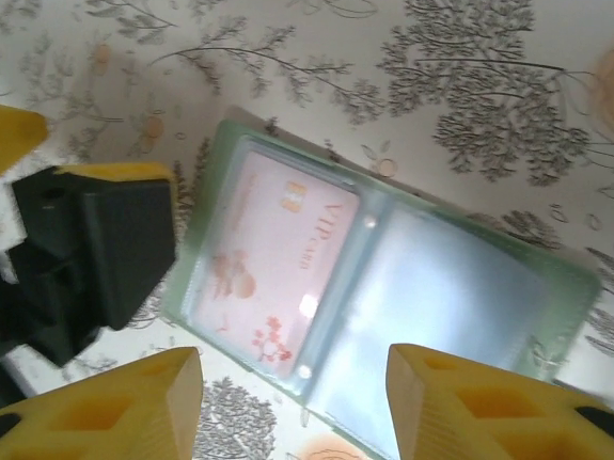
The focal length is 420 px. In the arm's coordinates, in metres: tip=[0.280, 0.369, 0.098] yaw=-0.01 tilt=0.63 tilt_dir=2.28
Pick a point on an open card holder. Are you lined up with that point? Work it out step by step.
Open card holder: at (457, 291)
Spot straight below the gripper: (379, 297)
Offset right in the picture ~ 0.029 m
Offset up in the picture ~ 0.004 m
Picture right, in the arm's axes = (cos(yaw), sin(yaw)) = (cos(-0.01), sin(-0.01)) = (1.000, -0.010)
Picture up, in the arm's axes = (-sin(yaw), cos(yaw)) = (0.010, 1.000)
Move = offset right * picture right + offset up * picture up = 0.029 * (1.000, -0.010) + 0.004 * (0.010, 1.000) = (0.029, 0.004) m
New position = tip + move = (0.280, 0.369) + (0.029, 0.004) = (0.309, 0.373) m
Length of the move = sqrt(0.029**2 + 0.004**2) = 0.029 m
Lined up (within 0.02 m)? 0.029 >= 0.02, so no
